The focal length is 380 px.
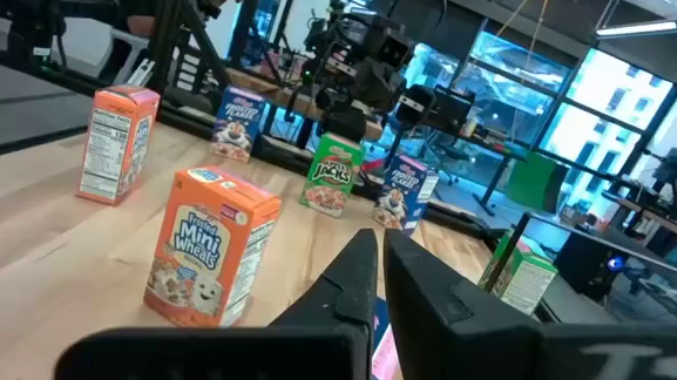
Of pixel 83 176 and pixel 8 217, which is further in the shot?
pixel 83 176

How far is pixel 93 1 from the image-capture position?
73.8cm

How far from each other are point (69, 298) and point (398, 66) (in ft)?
1.647

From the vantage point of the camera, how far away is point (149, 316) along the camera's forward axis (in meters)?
0.310

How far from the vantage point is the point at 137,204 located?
17.71 inches

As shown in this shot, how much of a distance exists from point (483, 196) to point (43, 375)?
206.54 inches

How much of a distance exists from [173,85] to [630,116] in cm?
519.8

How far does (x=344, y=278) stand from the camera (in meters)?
0.075

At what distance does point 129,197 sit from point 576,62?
5060 mm

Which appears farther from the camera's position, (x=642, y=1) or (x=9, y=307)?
(x=642, y=1)

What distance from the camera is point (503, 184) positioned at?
16.320ft

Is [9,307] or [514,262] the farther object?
[514,262]

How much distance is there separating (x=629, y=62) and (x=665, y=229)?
2.036 meters

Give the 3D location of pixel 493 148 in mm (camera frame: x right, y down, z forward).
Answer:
(1917, -516, 4688)

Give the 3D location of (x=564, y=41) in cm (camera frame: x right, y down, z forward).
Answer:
(258.2, -169.1, 425.3)

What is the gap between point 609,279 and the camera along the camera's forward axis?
127.24 inches

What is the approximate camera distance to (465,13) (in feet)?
14.249

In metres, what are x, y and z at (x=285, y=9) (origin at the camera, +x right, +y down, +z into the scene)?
(-0.536, -1.838, 3.899)

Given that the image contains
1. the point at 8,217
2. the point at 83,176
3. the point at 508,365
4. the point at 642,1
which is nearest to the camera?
the point at 508,365

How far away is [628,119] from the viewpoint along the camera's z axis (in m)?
4.341

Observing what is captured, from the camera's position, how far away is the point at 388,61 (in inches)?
23.44

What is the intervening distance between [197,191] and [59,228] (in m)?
0.186

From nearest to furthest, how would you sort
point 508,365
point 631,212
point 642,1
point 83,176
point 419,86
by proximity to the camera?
point 508,365 → point 83,176 → point 419,86 → point 631,212 → point 642,1
